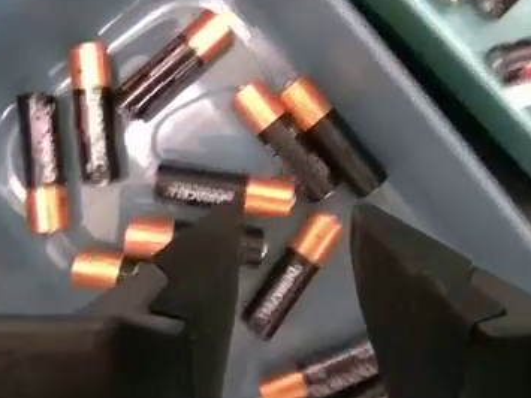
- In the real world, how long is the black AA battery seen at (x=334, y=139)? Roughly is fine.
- 2 inches
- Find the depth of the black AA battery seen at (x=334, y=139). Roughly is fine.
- 7 inches
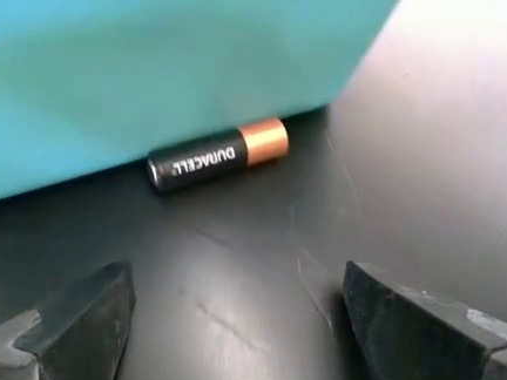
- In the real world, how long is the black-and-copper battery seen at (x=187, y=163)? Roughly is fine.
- 2 inches
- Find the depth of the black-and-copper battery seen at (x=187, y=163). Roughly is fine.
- 4 inches
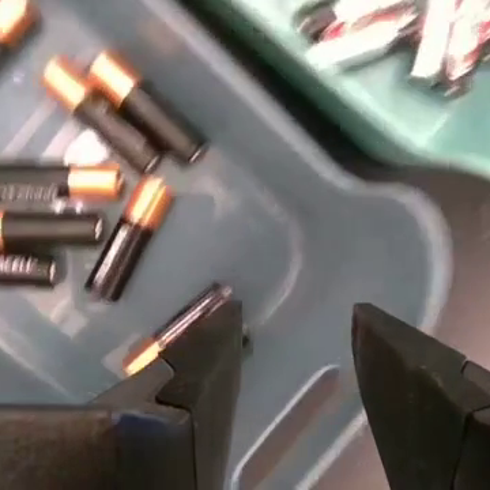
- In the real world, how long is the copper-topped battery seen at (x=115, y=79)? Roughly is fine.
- 2 inches
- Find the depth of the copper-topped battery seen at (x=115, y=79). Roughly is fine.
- 6 inches
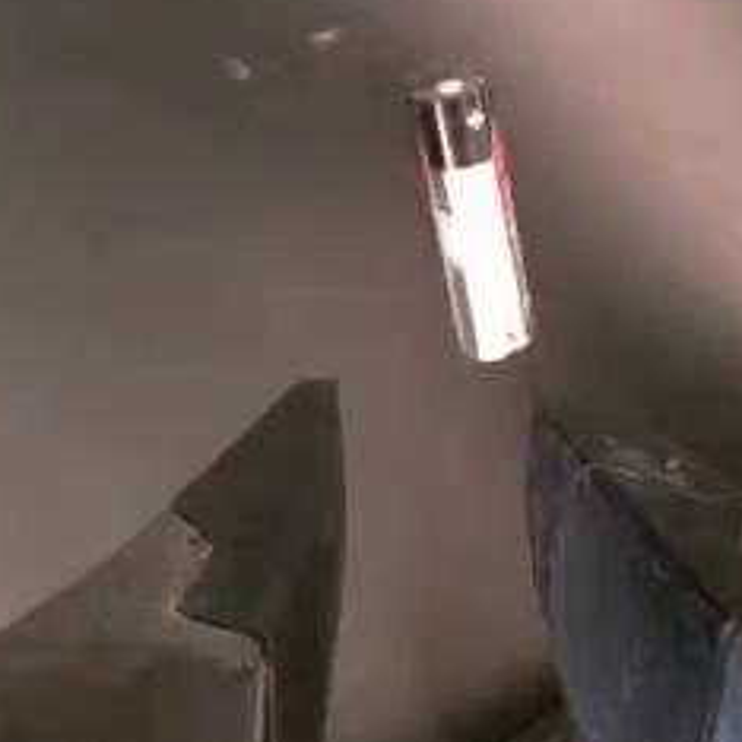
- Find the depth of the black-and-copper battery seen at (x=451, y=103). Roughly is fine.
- 7 inches
